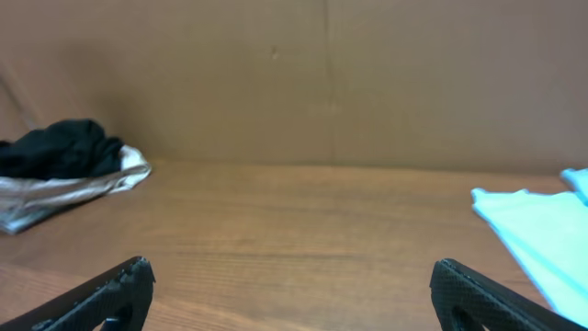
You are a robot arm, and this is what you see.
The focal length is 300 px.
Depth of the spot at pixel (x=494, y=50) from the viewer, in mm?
About 475 mm

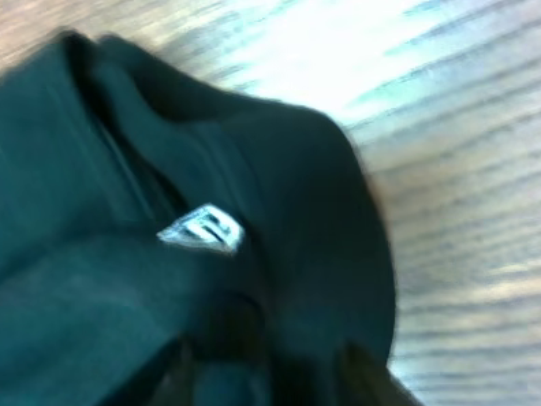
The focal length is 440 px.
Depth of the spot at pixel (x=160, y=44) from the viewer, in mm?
About 174 mm

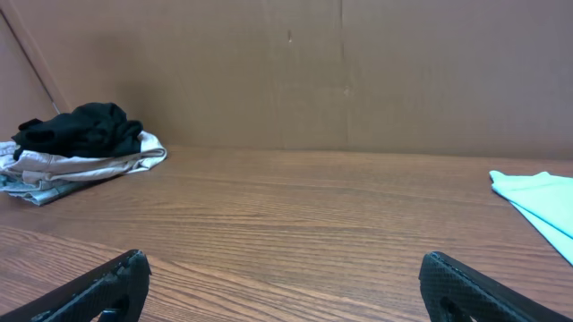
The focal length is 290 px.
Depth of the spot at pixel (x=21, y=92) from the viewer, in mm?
About 844 mm

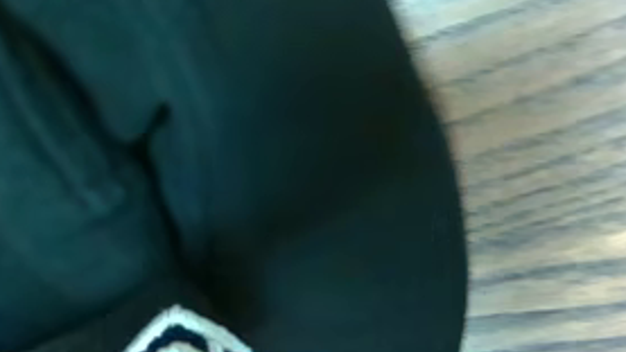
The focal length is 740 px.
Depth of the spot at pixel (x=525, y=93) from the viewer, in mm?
About 160 mm

